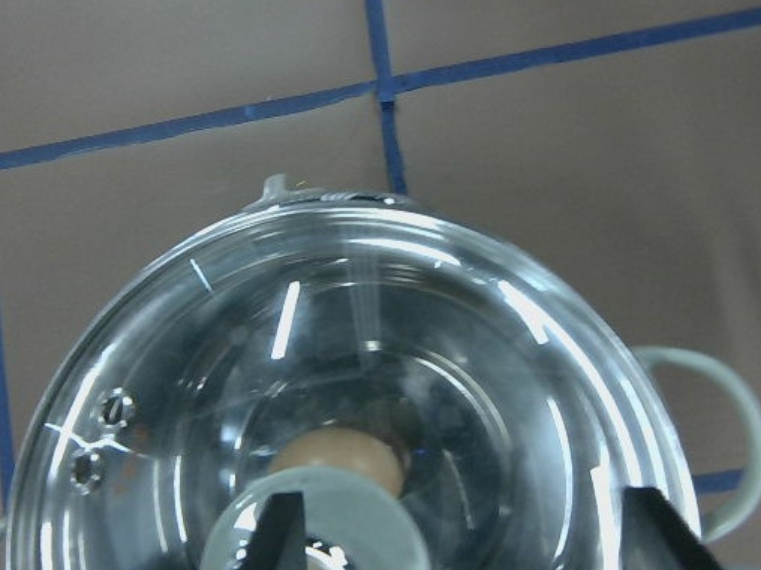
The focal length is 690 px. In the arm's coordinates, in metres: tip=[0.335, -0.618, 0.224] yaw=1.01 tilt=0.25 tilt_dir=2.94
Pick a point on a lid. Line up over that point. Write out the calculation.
Lid: at (364, 320)
Going straight down, the gripper lands at: (469, 443)
Gap right in the image ~ -0.045 m
Gap up in the image ~ 0.056 m
Image right, in the arm's axes = (cos(yaw), sin(yaw)) = (cos(1.01), sin(1.01)) = (0.532, 0.847)
Image up, in the arm's axes = (-sin(yaw), cos(yaw)) = (-0.847, 0.532)
Move = gap right * image right + gap up * image up = -0.045 * (0.532, 0.847) + 0.056 * (-0.847, 0.532) = (-0.071, -0.008) m
Target = tip + move = (0.335, -0.618) + (-0.071, -0.008) = (0.264, -0.626) m
Length of the move = sqrt((-0.071)**2 + (-0.008)**2) = 0.071 m
Lined up before the move (within 0.02 m)? 0.071 >= 0.02, so no
